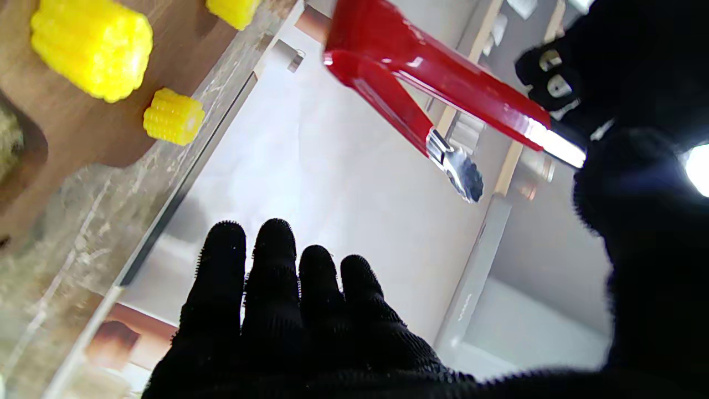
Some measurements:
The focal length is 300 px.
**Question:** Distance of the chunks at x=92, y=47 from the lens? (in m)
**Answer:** Approximately 0.136m

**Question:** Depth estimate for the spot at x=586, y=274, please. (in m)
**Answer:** Approximately 0.864m

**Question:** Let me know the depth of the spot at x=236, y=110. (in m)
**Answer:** Approximately 0.599m

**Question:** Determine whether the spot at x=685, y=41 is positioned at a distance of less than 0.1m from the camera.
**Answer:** Nope

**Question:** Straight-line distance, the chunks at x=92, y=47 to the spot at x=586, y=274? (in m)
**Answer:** Approximately 1.131m

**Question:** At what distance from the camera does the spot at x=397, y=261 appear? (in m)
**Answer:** Approximately 0.715m

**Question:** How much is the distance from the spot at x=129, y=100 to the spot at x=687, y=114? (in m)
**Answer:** Approximately 0.368m

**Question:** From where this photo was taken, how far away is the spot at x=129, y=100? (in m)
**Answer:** Approximately 0.234m

